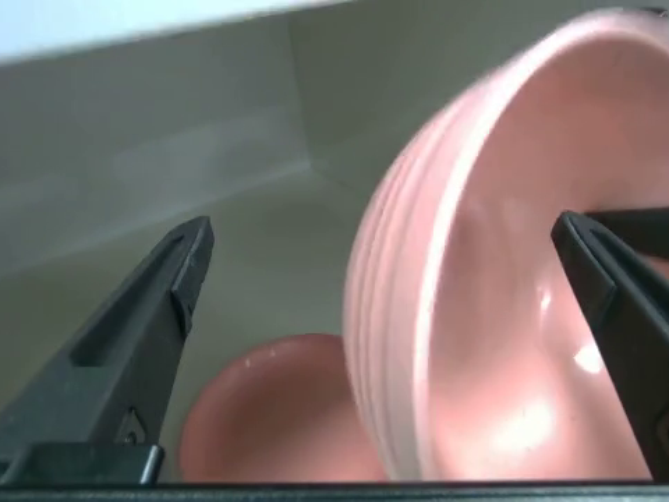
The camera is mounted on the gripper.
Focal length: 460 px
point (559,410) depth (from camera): 166 mm
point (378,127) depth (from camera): 542 mm
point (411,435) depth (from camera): 94 mm
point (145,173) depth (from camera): 603 mm
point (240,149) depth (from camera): 667 mm
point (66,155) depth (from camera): 540 mm
